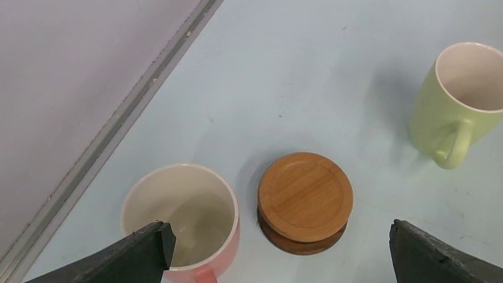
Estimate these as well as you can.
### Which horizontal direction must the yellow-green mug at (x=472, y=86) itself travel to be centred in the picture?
Left.

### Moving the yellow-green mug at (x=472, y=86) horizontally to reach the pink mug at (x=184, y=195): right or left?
Left.

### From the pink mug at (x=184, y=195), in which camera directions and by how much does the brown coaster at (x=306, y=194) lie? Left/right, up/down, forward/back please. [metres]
Right: 0.10 m, then up: 0.00 m, then forward: 0.05 m.

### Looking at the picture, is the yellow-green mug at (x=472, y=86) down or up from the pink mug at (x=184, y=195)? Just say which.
Up.

